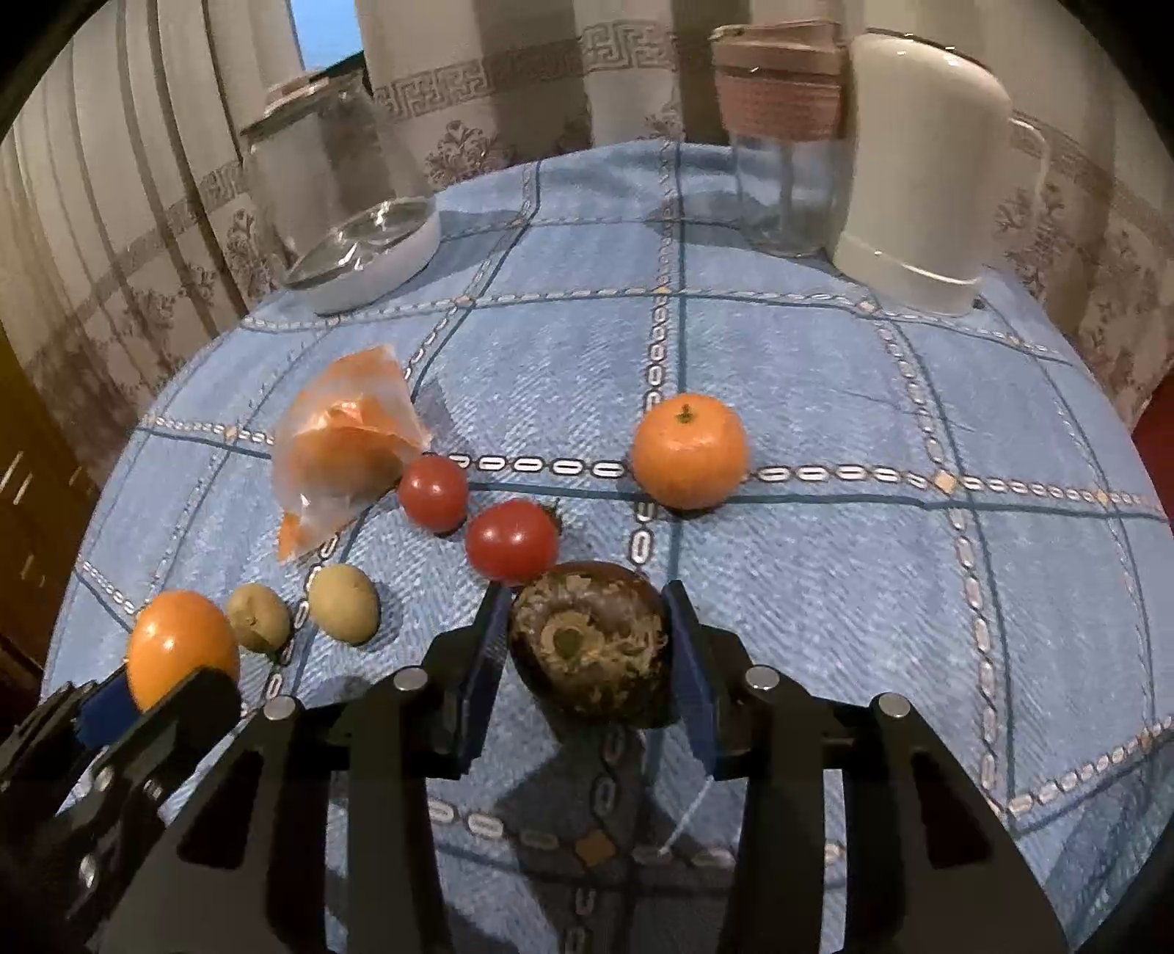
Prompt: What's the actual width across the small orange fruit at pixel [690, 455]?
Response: 0.039m

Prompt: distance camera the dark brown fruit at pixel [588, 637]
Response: 0.100m

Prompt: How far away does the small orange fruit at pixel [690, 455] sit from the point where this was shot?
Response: 0.138m

